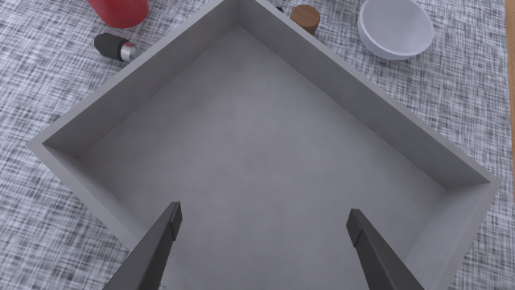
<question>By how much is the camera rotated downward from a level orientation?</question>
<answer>About 72°</answer>
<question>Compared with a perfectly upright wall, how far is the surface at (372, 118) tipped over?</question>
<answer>About 0°</answer>
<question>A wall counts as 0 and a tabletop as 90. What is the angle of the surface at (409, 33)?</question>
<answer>About 45°</answer>
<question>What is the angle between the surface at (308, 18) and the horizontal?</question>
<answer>About 0°</answer>
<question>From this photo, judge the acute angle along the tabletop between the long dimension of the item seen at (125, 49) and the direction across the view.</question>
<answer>About 18°</answer>
